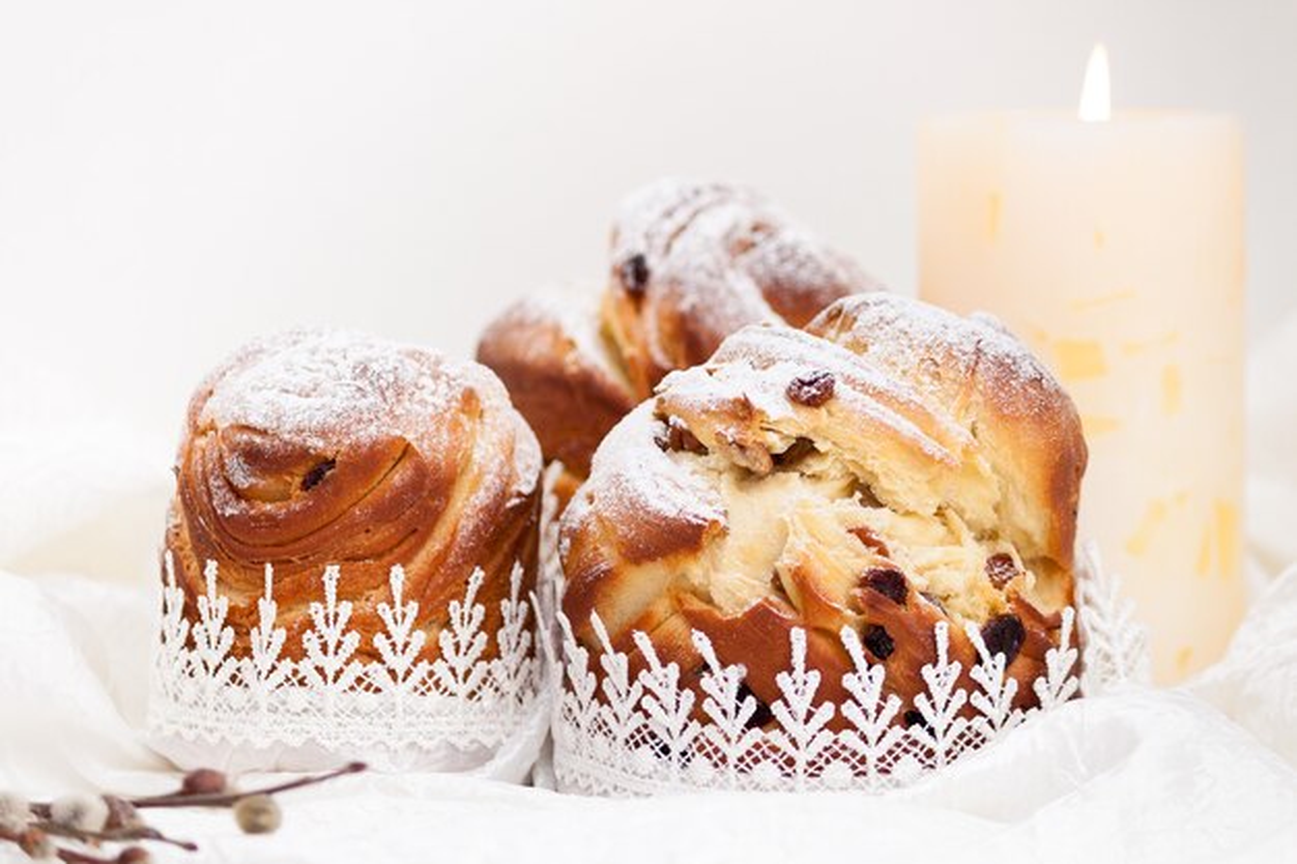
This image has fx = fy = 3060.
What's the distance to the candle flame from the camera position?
Approx. 76.8 cm
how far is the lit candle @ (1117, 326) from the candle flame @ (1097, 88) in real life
Approx. 6.4 cm
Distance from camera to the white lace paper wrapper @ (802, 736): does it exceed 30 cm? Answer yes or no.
Yes
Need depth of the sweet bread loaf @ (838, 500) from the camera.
Approx. 63.7 cm
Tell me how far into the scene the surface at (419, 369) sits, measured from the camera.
Approx. 67.0 cm
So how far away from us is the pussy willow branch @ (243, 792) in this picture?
Approx. 58.0 cm
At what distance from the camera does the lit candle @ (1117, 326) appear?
Approx. 74.7 cm
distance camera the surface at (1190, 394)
Approx. 75.2 cm
